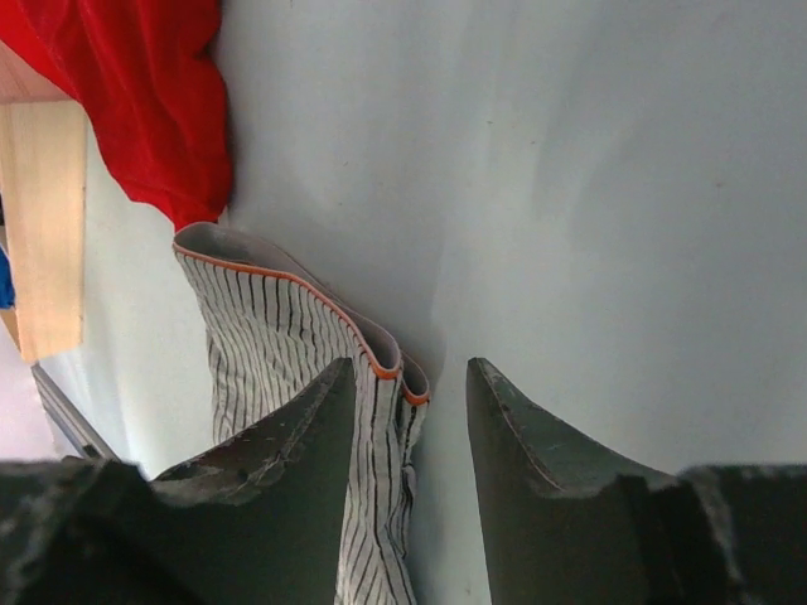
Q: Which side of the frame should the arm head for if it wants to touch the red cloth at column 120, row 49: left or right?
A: left
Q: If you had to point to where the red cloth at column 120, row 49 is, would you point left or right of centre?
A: left
